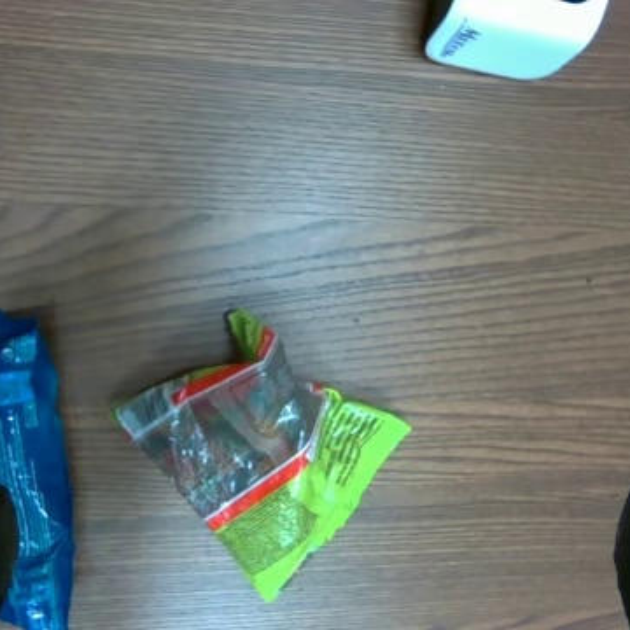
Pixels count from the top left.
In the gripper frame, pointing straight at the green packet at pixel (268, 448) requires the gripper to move down.
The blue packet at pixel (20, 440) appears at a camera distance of 0.302 m.
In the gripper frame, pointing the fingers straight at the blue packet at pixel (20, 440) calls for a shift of 0.154 m left and 0.120 m down.
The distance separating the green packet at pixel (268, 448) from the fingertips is 0.234 m.
